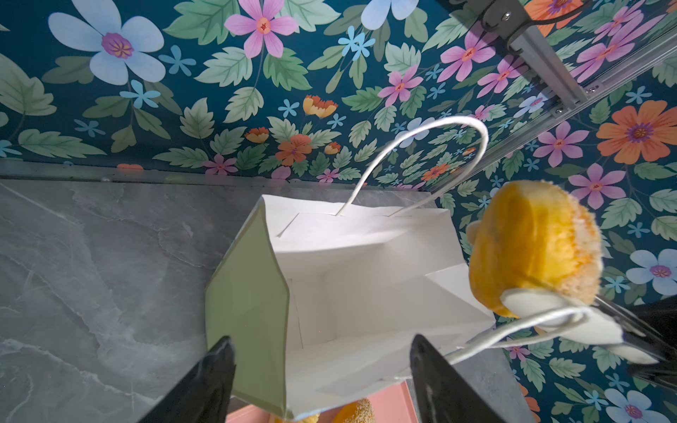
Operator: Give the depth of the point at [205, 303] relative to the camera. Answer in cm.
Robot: 32.6 cm
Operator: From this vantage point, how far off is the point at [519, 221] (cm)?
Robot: 12.1 cm
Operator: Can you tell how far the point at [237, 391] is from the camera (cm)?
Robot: 8.2 cm
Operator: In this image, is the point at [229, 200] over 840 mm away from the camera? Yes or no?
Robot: no
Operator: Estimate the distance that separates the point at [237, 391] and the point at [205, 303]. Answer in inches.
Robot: 11.2 in
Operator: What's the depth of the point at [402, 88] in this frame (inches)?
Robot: 15.9 in
